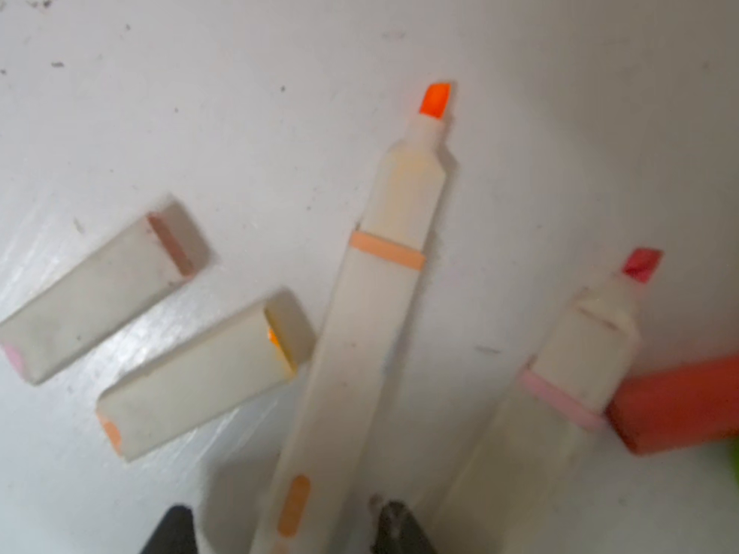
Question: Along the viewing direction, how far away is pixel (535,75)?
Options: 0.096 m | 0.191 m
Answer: 0.096 m

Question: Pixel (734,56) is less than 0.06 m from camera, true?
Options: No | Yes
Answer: No

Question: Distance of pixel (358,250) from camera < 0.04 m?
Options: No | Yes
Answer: No

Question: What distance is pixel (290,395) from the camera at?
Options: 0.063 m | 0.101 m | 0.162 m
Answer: 0.101 m

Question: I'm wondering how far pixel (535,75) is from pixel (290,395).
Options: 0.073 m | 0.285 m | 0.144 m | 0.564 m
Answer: 0.073 m

